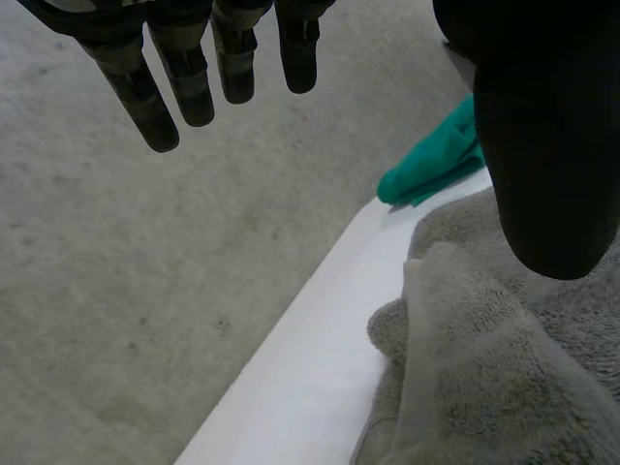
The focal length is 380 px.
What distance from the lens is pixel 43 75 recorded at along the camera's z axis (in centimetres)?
60.6

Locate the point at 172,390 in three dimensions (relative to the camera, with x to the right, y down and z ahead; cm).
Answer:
(-20.0, 22.4, 54.6)

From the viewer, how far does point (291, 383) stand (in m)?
0.421

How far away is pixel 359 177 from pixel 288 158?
20.1 cm

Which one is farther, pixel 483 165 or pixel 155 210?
pixel 155 210

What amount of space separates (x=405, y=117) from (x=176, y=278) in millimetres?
849

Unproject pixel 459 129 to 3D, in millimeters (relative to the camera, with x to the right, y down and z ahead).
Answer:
(184, -132, 468)

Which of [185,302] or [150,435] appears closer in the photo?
[150,435]

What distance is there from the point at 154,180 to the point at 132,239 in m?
0.114

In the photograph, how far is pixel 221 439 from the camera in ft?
1.480

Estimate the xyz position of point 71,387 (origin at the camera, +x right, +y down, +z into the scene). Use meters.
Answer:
(-0.308, 0.196, 0.484)

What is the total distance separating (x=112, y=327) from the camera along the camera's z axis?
0.533 meters

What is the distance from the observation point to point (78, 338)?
50.7cm

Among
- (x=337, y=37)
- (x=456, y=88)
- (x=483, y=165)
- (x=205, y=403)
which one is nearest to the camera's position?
(x=483, y=165)

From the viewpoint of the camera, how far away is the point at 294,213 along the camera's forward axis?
2.573 feet

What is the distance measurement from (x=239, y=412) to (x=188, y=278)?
0.236 metres

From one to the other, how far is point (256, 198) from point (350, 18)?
777mm

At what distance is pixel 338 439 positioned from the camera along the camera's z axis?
28.1 cm

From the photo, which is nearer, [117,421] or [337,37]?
[117,421]

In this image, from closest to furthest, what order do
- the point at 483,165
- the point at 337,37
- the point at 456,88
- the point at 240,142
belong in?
the point at 483,165, the point at 240,142, the point at 337,37, the point at 456,88

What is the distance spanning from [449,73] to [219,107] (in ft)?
3.367

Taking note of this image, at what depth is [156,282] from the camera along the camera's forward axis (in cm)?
58.8

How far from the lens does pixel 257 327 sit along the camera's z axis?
65.1 cm
